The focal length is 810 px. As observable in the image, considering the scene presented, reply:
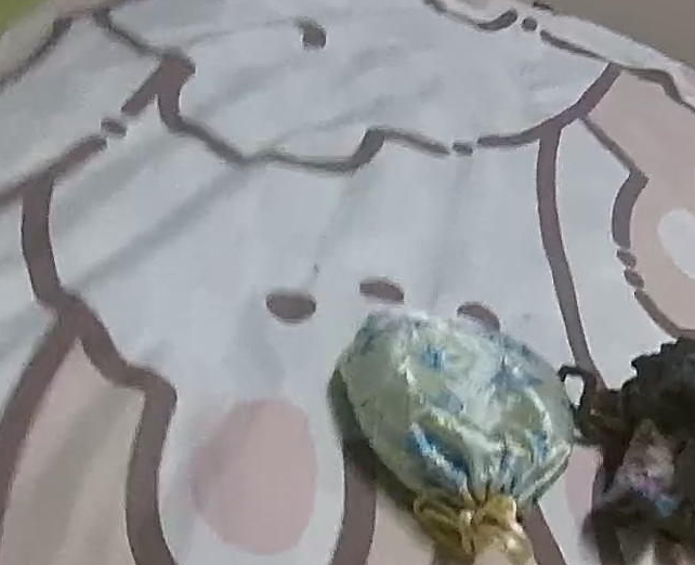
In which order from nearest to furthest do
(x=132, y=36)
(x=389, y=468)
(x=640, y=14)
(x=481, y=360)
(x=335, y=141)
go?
(x=389, y=468)
(x=481, y=360)
(x=335, y=141)
(x=132, y=36)
(x=640, y=14)

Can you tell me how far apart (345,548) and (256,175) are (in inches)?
7.67

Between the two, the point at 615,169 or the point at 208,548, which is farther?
the point at 615,169

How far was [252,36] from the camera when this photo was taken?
485 millimetres

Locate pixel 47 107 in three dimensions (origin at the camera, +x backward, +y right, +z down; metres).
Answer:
(-0.387, -0.148, -0.095)

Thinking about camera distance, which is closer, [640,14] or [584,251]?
[584,251]

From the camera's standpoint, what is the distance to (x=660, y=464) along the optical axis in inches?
10.82

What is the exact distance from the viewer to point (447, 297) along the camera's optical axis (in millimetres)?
352

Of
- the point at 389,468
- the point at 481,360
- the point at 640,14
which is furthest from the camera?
the point at 640,14

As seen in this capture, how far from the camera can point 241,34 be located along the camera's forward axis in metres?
0.48

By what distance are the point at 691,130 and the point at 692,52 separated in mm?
227

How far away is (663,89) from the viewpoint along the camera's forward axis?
1.905 ft

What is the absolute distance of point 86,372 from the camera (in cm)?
26.6

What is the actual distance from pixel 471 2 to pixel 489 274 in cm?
31.8

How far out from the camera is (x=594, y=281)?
38.5cm

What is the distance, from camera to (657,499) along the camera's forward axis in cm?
25.3

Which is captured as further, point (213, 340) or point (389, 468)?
point (213, 340)

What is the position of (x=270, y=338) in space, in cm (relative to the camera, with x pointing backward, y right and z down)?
(-30.4, -2.9, 2.1)

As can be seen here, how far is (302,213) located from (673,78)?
0.39 meters

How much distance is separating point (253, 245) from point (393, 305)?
0.06 m

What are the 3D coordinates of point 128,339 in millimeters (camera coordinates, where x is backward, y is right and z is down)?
(-283, -78, 19)

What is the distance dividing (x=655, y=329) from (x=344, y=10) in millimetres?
307

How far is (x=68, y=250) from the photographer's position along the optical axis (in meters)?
0.31
